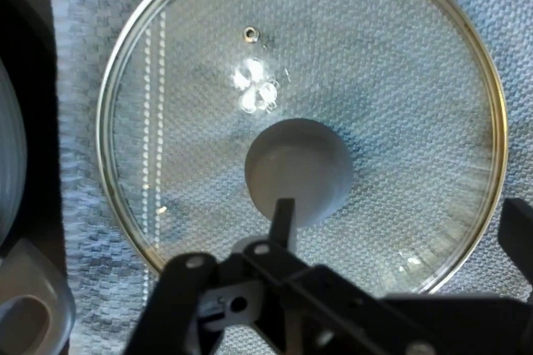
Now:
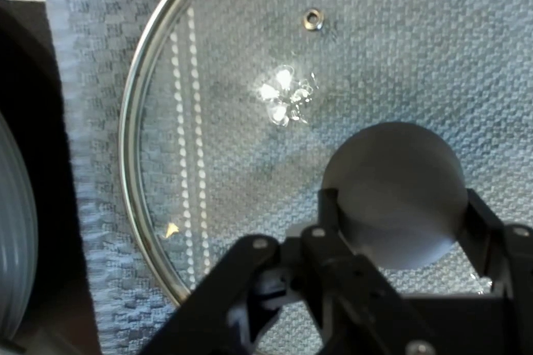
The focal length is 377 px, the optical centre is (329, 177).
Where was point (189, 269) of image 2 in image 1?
[143, 215]
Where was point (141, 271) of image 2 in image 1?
[105, 212]
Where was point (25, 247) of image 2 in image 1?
[15, 179]
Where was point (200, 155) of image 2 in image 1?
[160, 126]
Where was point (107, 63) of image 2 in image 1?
[94, 46]
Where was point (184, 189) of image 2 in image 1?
[145, 151]
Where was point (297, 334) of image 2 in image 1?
hidden
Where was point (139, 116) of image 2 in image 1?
[115, 90]
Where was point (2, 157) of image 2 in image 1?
[5, 108]
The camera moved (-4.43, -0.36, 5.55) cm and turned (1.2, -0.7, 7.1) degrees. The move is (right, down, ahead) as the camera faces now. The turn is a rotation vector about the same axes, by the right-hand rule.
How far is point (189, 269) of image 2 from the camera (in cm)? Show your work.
Match in image 1: (143, 215)
Lens distortion: small
Without the rotation = (143, 215) rotated by (-1.2, 0.7, -7.1) degrees = (155, 245)
Parallax in x = 155 - 189 = -34 px
Pixels from centre = 155 - 329 = -174 px
Depth = (focal length * move right - pixels from centre * move ahead) / parallax = (377 * (-4.43) - (-174) * 5.55) / (-34) = (-1670.11 - (-965.7)) / (-34) = -704.41 / (-34) = 20.7 cm
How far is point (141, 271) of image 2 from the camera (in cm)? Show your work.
Match in image 1: (105, 212)
Lens distortion: small
Without the rotation = (105, 212) rotated by (-1.2, 0.7, -7.1) degrees = (117, 247)
Parallax in x = 117 - 141 = -24 px
Pixels from centre = 117 - 329 = -212 px
Depth = (focal length * move right - pixels from centre * move ahead) / parallax = (377 * (-4.43) - (-212) * 5.55) / (-24) = (-1670.11 - (-1176.6)) / (-24) = -493.51 / (-24) = 20.6 cm
